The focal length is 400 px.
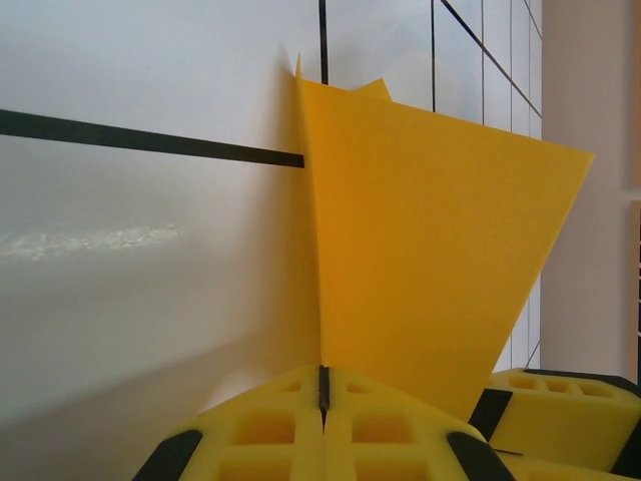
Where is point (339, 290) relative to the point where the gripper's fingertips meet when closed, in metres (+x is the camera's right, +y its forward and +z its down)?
(0.004, 0.021, -0.021)

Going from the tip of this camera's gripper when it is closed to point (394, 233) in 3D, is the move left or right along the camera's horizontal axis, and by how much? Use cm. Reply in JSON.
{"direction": "right", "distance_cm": 2.1}

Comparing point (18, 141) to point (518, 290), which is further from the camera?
point (518, 290)

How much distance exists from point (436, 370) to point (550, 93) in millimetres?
598

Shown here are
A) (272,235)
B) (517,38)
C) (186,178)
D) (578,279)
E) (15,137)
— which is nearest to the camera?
(15,137)

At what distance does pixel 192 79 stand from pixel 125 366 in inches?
2.53

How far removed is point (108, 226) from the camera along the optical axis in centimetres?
7.6

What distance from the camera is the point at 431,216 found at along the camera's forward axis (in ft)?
0.377

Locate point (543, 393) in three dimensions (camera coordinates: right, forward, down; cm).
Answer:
(8.0, 13.9, 5.3)

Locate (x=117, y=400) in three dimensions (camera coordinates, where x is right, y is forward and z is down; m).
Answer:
(-0.040, 0.078, 0.031)

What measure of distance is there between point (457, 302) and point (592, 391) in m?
0.073

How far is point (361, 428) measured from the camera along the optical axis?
72 millimetres

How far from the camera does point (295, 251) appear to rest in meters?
0.121

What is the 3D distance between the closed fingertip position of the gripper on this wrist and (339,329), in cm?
2.3

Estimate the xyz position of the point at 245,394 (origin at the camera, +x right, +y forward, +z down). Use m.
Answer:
(-0.014, 0.077, 0.030)

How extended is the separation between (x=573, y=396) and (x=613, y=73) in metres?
0.575

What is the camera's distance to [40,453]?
0.068 meters

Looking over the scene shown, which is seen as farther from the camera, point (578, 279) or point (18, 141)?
point (578, 279)

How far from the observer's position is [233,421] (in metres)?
0.068

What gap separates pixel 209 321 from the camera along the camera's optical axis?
9.6cm

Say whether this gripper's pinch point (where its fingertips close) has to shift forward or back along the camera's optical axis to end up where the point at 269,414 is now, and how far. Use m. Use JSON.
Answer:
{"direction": "back", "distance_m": 0.022}

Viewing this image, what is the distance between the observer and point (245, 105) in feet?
0.341

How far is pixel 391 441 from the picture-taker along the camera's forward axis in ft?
0.239

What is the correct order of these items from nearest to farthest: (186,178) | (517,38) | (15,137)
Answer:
1. (15,137)
2. (186,178)
3. (517,38)

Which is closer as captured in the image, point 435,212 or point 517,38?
point 435,212

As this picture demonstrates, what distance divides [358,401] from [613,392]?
0.118 metres

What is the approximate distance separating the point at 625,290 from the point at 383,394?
63.5cm
